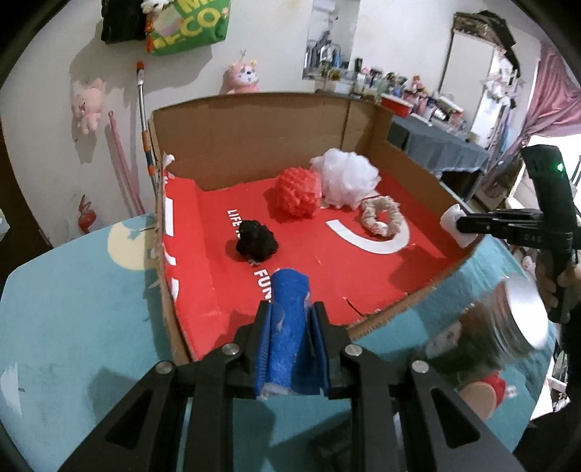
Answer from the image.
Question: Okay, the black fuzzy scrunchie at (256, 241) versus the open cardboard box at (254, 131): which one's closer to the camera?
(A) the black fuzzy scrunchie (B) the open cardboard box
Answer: (A)

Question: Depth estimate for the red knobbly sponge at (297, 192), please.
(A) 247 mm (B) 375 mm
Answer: (A)

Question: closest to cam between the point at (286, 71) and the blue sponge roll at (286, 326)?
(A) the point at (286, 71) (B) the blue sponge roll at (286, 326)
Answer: (B)

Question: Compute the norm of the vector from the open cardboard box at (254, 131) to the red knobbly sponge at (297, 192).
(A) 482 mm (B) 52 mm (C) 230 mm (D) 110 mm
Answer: (D)

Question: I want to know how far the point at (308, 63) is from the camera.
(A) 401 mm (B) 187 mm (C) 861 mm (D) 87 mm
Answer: (C)

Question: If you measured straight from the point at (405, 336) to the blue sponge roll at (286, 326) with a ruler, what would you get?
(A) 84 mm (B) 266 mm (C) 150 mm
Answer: (C)

